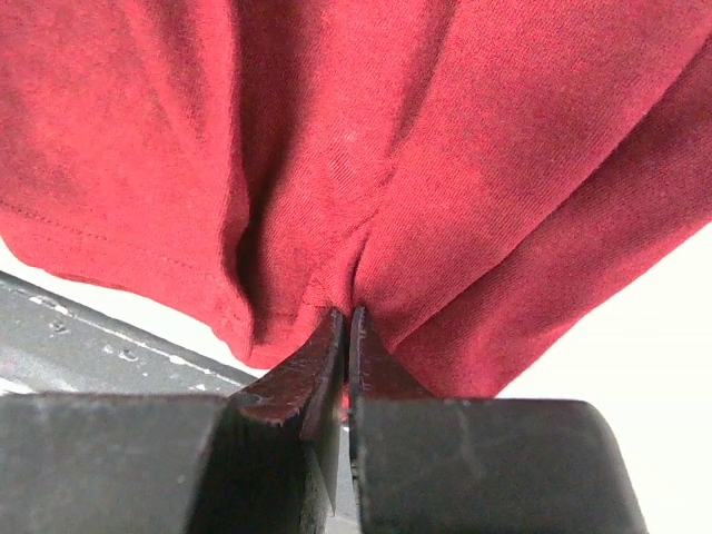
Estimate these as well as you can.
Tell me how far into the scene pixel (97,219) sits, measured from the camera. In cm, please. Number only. 14.4
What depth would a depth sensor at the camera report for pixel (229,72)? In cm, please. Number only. 10.5
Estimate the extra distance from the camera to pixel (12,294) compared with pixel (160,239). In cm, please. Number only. 3.8
